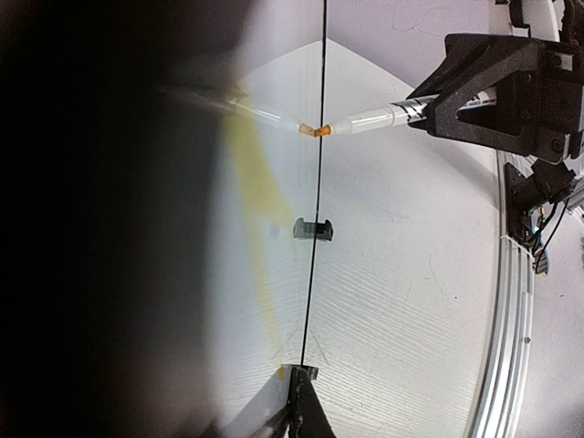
How far is the spot at (509,134) from me, looking through this camera?
[1] 18.8 centimetres
[2] 12.8 centimetres
Answer:
2
How much farther than the spot at (390,362) is the spot at (391,273) from the camera?
[1] 5.1 centimetres
[2] 8.2 centimetres
Answer:
1
Find the real distance, not the image one, between the spot at (475,376) and the spot at (509,134).
[1] 70.8 centimetres
[2] 9.0 centimetres
[3] 35.6 centimetres
[4] 17.9 centimetres
Answer:
3
Looking at this photo, what's the depth of the spot at (475,376)?
[1] 60.8 centimetres
[2] 17.3 centimetres
[3] 32.4 centimetres
[4] 114.0 centimetres
Answer:
3
If I drew a straight line from the spot at (390,362) to the spot at (354,248), how long would it be?
[1] 14.1 centimetres
[2] 61.4 centimetres
[3] 29.4 centimetres
[4] 6.8 centimetres
Answer:
1
How far does the spot at (495,305) lie from the point of view of this shot?
[1] 82.1 centimetres
[2] 177.5 centimetres
[3] 38.0 centimetres
[4] 17.6 centimetres
Answer:
3
What's the camera's distance to the spot at (354,248)?
[1] 70.0 centimetres
[2] 136.1 centimetres
[3] 36.1 centimetres
Answer:
3
What's the range from the camera to the spot at (511,290)?
[1] 83.2 centimetres
[2] 39.1 centimetres
[3] 176.7 centimetres
Answer:
2
